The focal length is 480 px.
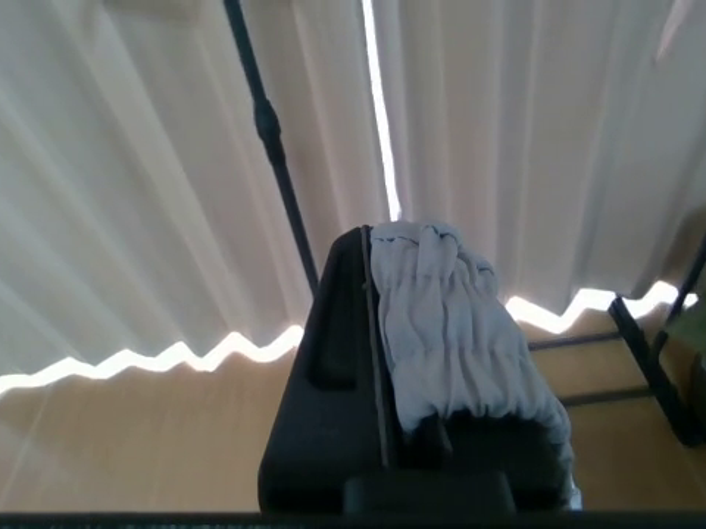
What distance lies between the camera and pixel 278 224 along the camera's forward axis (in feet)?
3.372

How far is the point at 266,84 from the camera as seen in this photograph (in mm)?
807

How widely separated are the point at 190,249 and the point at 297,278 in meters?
0.263

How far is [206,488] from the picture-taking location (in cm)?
116.2

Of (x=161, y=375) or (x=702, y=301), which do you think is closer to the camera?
(x=702, y=301)

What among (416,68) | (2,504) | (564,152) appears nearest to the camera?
(416,68)

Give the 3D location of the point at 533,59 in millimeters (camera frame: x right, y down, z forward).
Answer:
(307, -351, 816)

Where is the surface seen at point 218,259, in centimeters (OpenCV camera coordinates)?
(-31.4, -1.3, 111.1)

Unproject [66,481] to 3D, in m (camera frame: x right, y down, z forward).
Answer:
(-0.753, 0.572, 1.236)

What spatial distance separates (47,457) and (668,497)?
4.976 feet

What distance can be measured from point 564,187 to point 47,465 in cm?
148.1

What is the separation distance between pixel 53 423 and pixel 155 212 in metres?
0.785

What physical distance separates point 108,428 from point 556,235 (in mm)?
1284

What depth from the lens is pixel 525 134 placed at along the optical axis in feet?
3.029

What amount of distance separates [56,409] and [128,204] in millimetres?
782

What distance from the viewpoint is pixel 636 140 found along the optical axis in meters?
0.940

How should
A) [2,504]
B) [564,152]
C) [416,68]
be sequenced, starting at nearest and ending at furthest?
1. [416,68]
2. [564,152]
3. [2,504]

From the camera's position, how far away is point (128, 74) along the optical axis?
0.766 metres

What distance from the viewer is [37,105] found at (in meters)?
0.809

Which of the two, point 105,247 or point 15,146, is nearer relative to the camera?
point 15,146

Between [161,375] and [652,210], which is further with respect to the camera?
[161,375]

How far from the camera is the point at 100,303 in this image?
121.2 cm

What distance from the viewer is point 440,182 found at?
1004 mm
